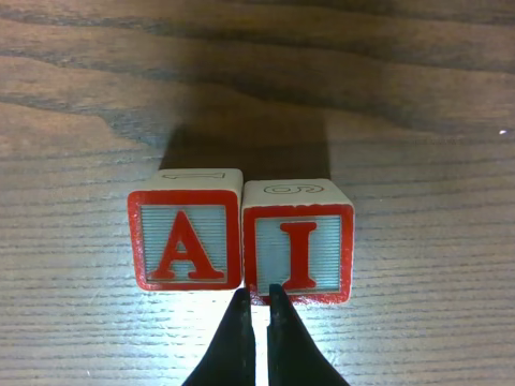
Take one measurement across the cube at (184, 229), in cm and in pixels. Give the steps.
True size ≈ 2.9 cm
Edges: (130, 229), (239, 229)
Apparent size = 239 − 130 = 109 px
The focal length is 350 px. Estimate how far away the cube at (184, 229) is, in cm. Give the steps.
Depth = focal length × true size / apparent size = 350 × 2.9 / 109 = 9.3 cm
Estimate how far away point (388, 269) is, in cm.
12.6
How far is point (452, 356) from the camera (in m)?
0.133
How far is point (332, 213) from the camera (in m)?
0.091
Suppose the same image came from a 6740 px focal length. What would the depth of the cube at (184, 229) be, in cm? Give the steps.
Depth = focal length × true size / apparent size = 6740 × 2.9 / 109 = 179.3 cm
